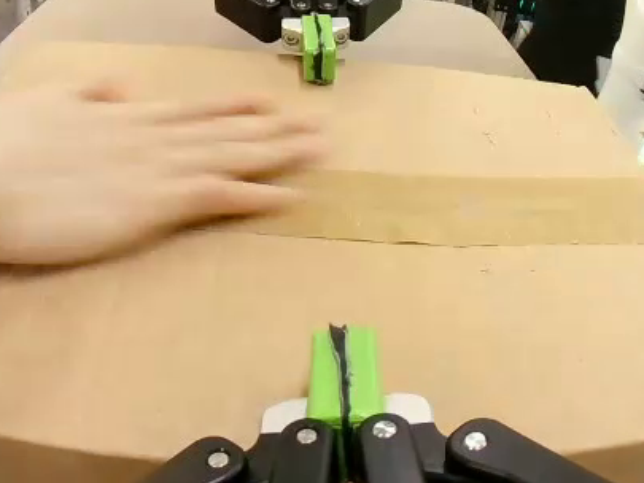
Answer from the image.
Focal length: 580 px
The spot at pixel (35,194) or the spot at pixel (334,274), which one's closer? The spot at pixel (35,194)
Depth estimate for the spot at pixel (446,169), please. Approx. 26.0 centimetres
How far back from the lens is the spot at pixel (352,302)? Approx. 19.5 centimetres
Estimate how far from the lens the spot at pixel (212,429) is. Approx. 15.3 centimetres
What depth does the camera see the spot at pixel (24,474) at? Approx. 15.4 centimetres
